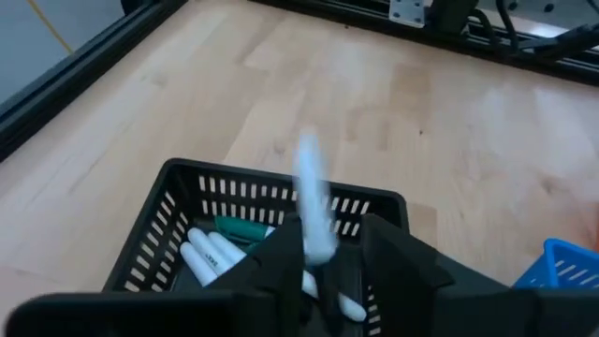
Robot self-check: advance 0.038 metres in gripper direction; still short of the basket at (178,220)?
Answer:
yes
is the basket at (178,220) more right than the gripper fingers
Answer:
no
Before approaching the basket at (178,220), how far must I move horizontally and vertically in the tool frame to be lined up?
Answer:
0.095 metres to the left, 0.046 metres down
